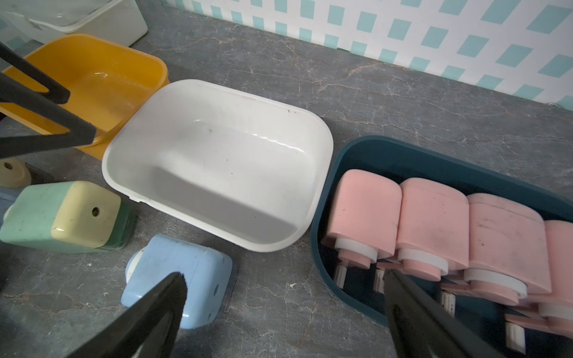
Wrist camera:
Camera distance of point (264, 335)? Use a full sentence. The camera's distance to point (264, 335) comes out to 20.1 cm.
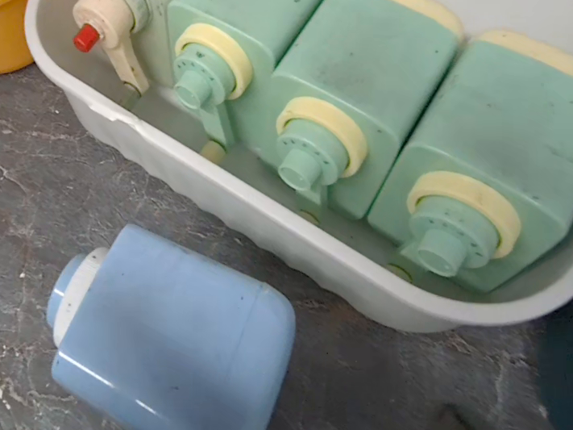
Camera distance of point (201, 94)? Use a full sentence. The camera's distance to point (201, 94) comes out to 22.3 cm.
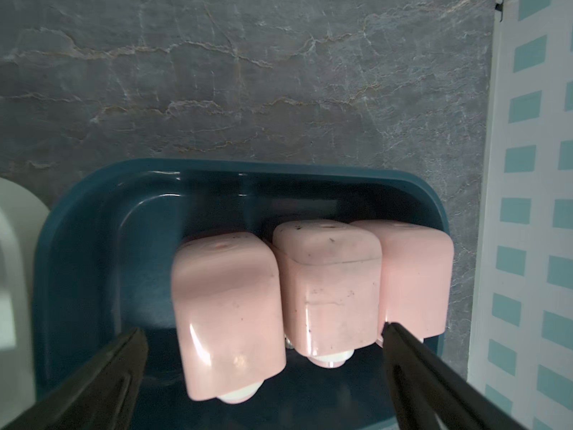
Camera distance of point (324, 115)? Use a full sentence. The camera's distance to point (324, 115) comes out to 21.5 cm.
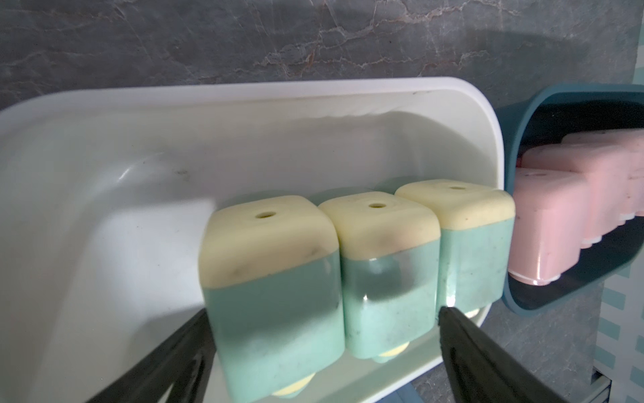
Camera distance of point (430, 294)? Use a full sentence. The camera's distance to point (430, 294) comes out to 11.3 cm.
